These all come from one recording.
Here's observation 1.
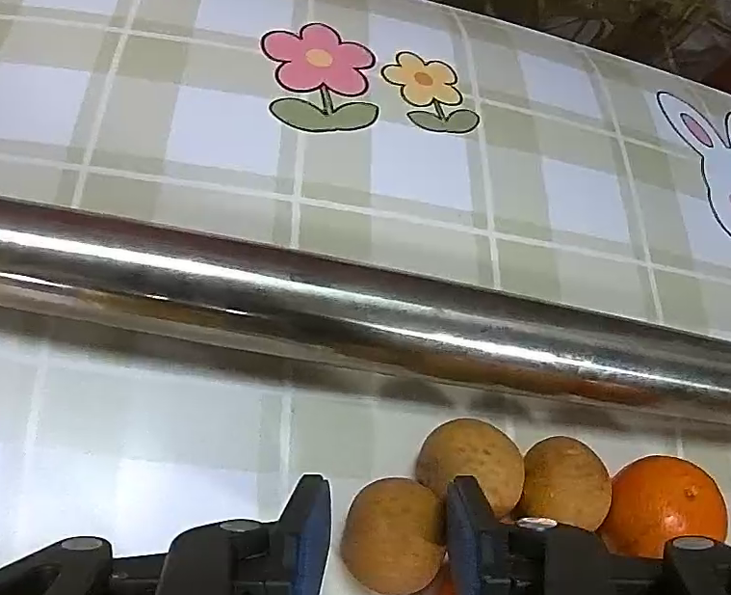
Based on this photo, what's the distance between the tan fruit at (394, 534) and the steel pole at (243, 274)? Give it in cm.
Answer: 6.9 centimeters.
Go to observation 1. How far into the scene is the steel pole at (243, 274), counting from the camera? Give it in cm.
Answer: 16.8 centimeters.
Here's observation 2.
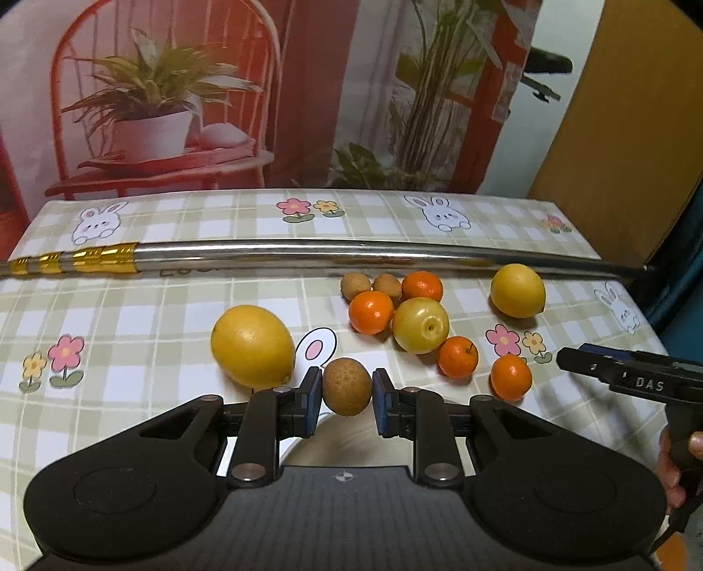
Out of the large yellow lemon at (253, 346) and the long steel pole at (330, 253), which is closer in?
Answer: The large yellow lemon.
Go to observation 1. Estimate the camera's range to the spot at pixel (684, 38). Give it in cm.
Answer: 50.9 centimeters.
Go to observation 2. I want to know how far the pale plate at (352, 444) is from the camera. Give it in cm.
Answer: 19.9 centimeters.
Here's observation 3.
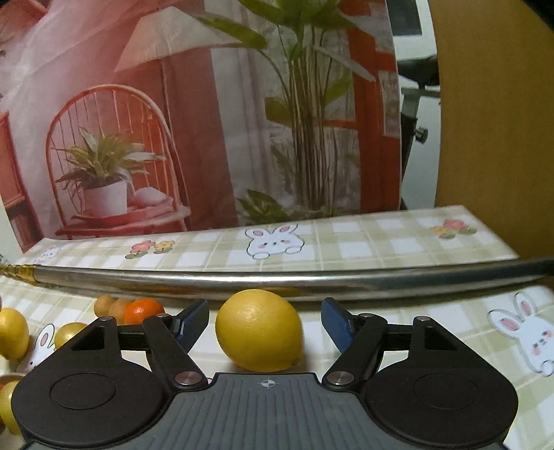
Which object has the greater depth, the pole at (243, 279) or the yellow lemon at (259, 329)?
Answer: The pole.
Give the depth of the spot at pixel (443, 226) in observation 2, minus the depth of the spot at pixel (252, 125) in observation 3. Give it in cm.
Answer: -11.3 centimeters.
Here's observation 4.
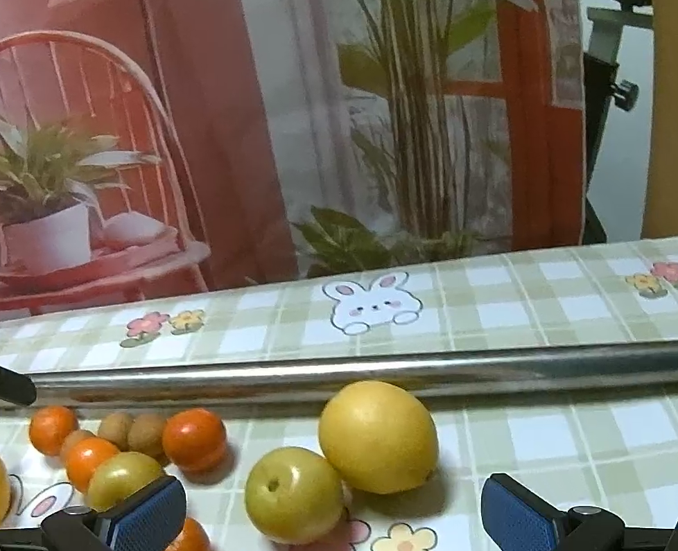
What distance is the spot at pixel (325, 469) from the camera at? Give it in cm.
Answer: 23.1 centimeters.
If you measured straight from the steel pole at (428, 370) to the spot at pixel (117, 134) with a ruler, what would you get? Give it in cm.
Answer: 51.6 centimeters.
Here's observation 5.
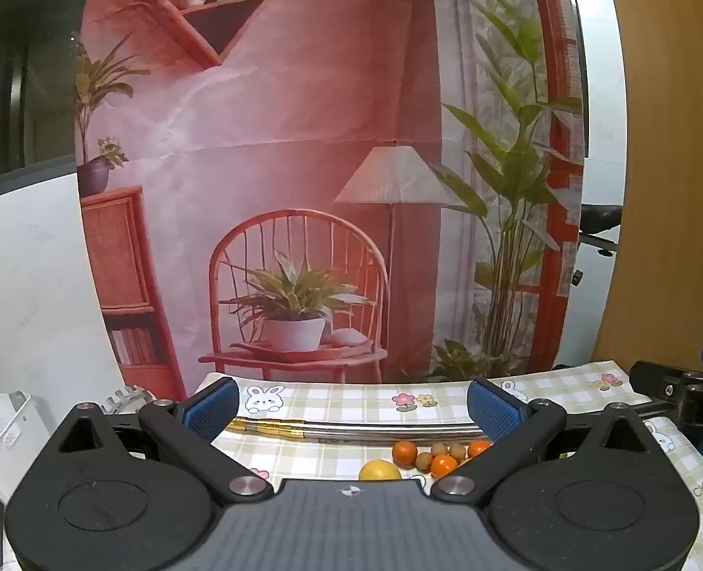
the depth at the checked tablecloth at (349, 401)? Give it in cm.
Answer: 62.3 centimeters.
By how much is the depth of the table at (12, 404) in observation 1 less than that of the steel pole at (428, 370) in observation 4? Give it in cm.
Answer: 13.9 centimeters.
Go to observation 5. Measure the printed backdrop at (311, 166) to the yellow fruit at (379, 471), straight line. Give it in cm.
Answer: 56.1 centimeters.
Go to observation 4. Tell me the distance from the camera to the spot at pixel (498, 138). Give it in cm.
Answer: 62.4 centimeters.
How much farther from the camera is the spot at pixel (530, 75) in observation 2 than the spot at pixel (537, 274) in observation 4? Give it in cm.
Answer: 20.6 centimeters.
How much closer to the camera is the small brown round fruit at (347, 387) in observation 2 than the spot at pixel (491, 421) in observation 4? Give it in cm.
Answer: 15.7 centimeters.
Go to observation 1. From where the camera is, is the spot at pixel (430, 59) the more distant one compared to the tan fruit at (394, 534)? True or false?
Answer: True.
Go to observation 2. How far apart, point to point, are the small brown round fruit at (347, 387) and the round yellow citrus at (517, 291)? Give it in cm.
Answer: 22.6 centimeters.
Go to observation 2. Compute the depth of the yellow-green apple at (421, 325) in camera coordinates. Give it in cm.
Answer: 24.1 centimeters.
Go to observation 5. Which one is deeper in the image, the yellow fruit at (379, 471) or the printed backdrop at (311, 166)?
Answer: The printed backdrop.
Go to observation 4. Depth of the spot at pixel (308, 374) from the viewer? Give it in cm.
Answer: 31.6 centimeters.
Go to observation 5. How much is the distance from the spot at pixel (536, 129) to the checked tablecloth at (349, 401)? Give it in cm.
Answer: 69.5 centimeters.
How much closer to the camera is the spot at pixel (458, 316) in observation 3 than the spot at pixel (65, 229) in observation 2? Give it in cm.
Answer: 12.2 centimeters.
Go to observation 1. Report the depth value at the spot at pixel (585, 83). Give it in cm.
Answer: 28.7 centimeters.
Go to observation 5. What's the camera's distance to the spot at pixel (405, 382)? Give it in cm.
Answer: 86.5 centimeters.
